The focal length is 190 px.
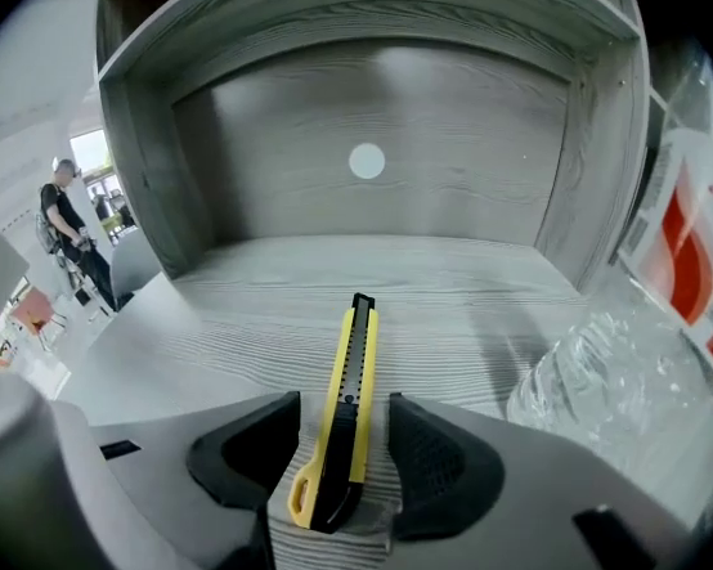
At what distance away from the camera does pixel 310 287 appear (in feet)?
0.71

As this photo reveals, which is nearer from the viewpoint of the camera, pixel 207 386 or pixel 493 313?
pixel 207 386

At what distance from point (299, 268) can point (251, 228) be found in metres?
0.17

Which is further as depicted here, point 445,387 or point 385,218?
point 385,218

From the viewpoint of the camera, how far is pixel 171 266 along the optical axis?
247 millimetres

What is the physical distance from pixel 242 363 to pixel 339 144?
0.943ft

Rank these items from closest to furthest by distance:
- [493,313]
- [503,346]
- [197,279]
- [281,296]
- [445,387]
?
[445,387], [503,346], [493,313], [281,296], [197,279]

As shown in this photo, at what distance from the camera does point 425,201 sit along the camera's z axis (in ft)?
0.90

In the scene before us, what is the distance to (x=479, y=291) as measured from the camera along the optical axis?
198mm

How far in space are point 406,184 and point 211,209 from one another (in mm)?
348

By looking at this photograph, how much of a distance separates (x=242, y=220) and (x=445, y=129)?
1.165ft

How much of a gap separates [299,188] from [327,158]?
2.50 inches

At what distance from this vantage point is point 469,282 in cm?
21.0

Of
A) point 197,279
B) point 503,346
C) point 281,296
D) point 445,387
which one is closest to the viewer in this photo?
point 445,387

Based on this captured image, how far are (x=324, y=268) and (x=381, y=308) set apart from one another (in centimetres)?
9.9

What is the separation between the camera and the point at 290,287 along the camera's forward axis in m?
0.22

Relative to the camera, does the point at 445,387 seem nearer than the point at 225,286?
Yes

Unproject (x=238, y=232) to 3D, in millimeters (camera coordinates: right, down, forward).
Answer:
(-225, -105, 332)

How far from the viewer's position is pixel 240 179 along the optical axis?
271 mm

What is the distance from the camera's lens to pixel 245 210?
1.000ft

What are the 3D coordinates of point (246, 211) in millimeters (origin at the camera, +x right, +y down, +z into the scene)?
(-194, -134, 306)

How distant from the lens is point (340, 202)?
290 mm

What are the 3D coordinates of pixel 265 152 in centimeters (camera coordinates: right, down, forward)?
(-13.3, -20.2, 24.5)
